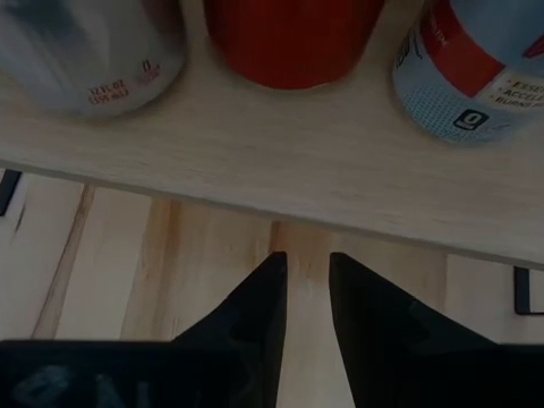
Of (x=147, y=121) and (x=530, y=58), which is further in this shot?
(x=147, y=121)

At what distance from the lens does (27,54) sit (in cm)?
9.2

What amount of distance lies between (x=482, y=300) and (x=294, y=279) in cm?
14.5

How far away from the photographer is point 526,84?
0.336 feet

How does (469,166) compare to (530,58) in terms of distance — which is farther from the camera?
(469,166)

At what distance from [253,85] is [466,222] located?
0.322ft

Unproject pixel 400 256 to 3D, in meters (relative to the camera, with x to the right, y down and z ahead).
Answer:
(0.099, 0.040, 0.279)

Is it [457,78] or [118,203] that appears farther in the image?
[118,203]

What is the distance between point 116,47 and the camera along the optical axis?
97mm

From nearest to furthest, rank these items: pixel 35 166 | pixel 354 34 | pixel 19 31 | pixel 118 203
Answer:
1. pixel 19 31
2. pixel 354 34
3. pixel 35 166
4. pixel 118 203

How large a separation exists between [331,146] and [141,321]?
7.51 inches

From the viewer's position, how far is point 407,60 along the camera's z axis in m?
0.131

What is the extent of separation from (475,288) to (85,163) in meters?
0.277

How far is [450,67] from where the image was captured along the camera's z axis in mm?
112

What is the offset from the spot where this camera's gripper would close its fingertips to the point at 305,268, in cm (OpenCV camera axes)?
(1.3, 2.8, 16.4)

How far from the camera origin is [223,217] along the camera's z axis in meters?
0.280

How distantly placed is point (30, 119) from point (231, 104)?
0.246 ft

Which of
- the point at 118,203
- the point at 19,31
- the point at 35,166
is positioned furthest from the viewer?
the point at 118,203

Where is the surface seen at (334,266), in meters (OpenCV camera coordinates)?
(0.017, 0.017, 0.097)

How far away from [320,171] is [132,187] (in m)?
0.071

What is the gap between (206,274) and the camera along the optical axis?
0.877ft

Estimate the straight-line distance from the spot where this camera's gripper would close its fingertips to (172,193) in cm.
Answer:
6.0

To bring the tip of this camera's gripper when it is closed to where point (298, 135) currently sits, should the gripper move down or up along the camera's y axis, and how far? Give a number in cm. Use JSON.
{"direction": "up", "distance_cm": 4.7}

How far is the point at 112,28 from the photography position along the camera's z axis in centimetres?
9.3

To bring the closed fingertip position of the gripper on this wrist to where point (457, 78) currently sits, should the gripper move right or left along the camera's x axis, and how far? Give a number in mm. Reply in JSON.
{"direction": "right", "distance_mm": 46}

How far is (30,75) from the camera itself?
0.099 metres

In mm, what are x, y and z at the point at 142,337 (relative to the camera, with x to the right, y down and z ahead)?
(-89, 92, 252)
